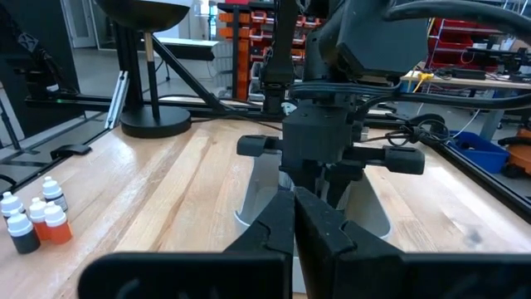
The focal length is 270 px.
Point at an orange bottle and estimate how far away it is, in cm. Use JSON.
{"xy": [58, 223], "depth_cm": 28.6}
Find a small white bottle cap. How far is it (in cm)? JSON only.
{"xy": [19, 223], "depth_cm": 27.0}
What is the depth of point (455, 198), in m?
0.42
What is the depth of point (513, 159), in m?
2.14
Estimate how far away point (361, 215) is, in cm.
31.3
